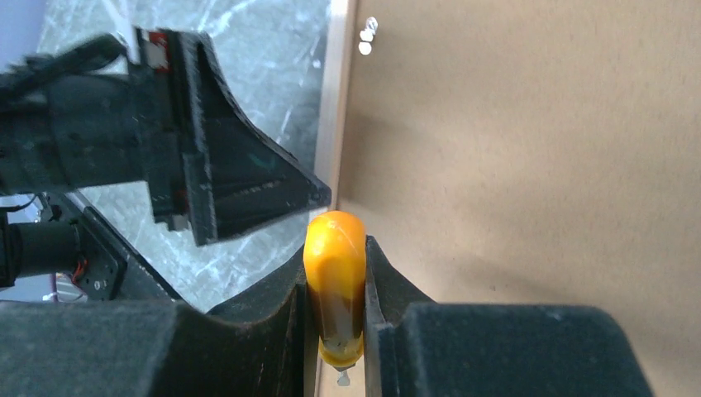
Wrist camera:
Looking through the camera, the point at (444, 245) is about 218 mm away.
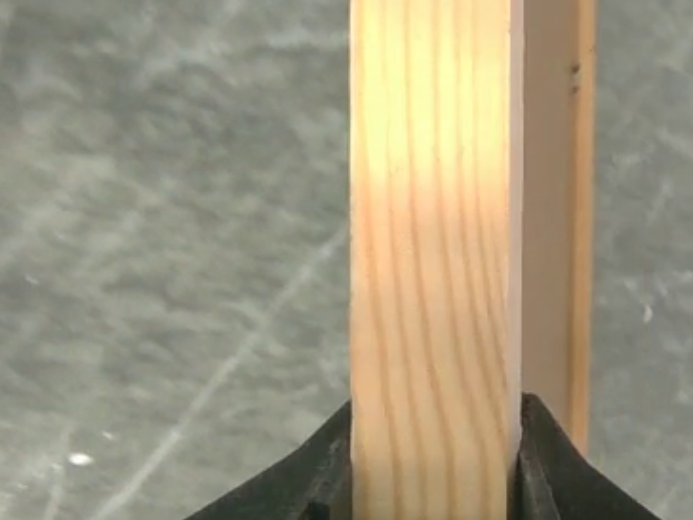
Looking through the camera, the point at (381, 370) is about 103 mm away.
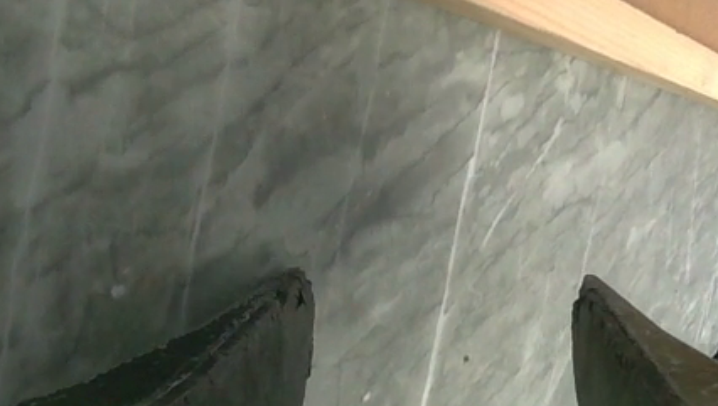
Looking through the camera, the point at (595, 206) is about 239 mm away.
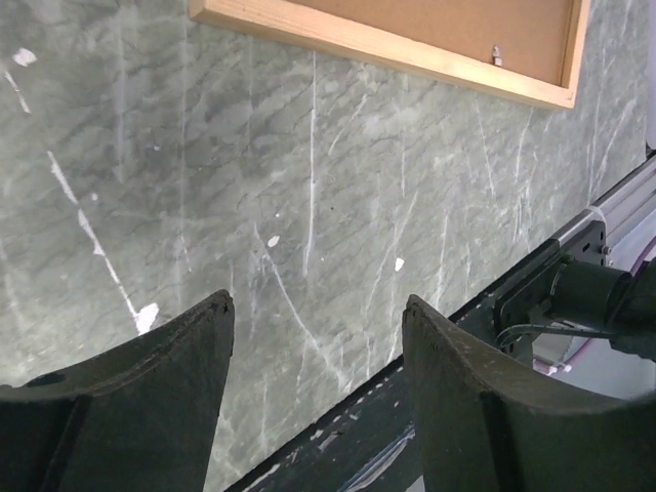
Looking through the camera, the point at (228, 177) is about 238 mm away.
